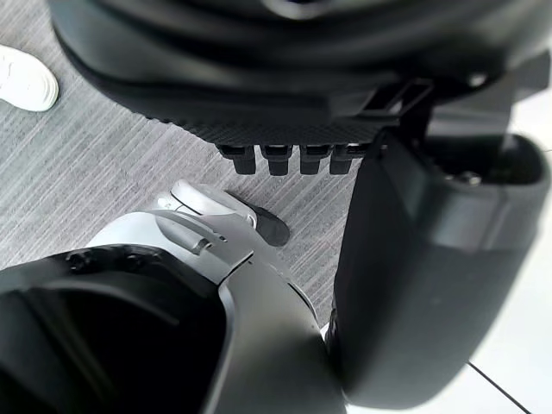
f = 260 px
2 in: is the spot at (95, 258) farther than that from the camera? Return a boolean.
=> true
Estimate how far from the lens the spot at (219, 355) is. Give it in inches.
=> 2.8 in
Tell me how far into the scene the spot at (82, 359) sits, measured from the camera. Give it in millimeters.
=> 77 mm
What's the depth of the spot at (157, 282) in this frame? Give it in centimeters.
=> 11.5 cm
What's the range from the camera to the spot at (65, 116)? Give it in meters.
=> 0.573 m
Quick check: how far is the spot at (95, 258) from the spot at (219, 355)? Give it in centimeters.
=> 8.9 cm
